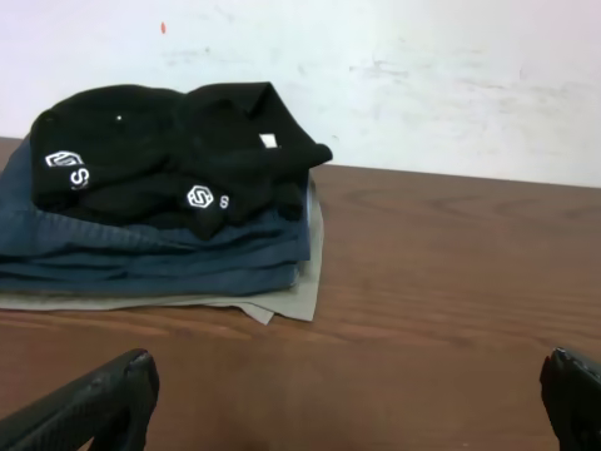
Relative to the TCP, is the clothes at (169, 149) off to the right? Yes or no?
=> no
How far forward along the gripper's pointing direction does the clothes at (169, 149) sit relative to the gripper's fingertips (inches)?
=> about 9.4 in
